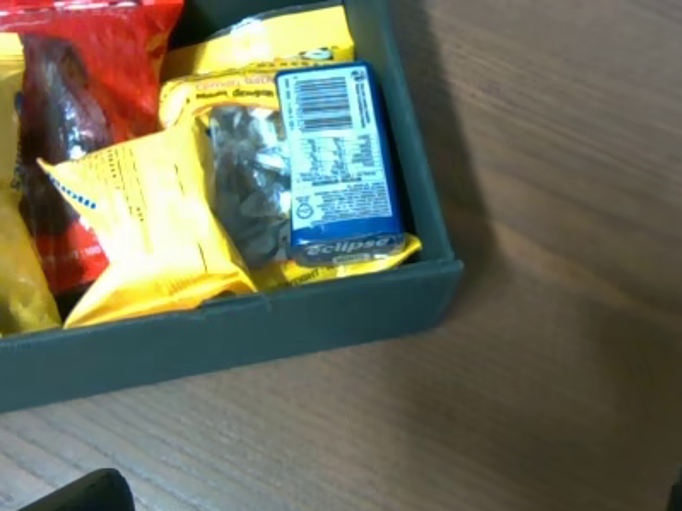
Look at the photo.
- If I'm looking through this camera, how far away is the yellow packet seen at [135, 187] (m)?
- approx. 0.178 m
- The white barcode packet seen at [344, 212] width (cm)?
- approx. 3.5 cm
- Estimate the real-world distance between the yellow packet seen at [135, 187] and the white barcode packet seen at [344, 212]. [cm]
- approx. 6.8 cm
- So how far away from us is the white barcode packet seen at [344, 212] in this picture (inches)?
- approx. 7.4 in
